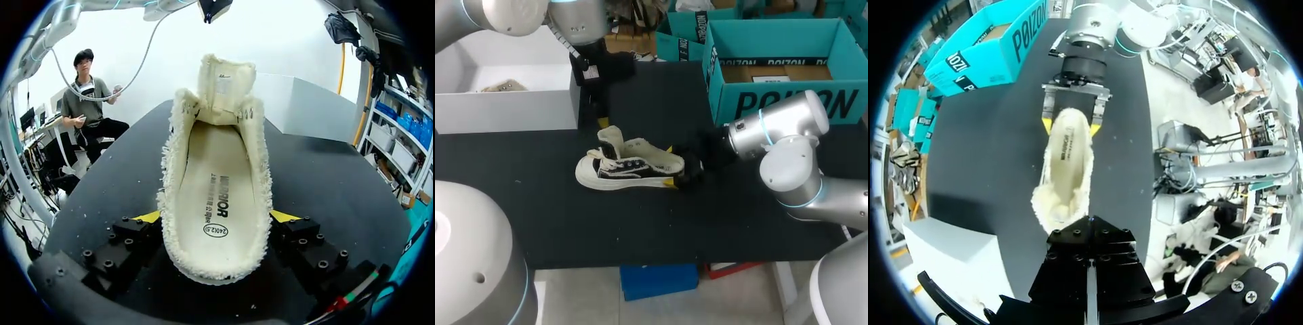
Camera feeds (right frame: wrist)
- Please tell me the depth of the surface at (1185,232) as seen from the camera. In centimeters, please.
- 125.0 centimetres.
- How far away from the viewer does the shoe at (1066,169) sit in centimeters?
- 28.7 centimetres.
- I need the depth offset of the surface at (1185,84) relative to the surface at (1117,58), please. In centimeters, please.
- 111.7 centimetres.
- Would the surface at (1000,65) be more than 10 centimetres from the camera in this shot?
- Yes.
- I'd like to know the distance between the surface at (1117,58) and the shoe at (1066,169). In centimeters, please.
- 40.3 centimetres.
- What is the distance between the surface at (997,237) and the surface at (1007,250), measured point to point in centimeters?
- 4.1 centimetres.
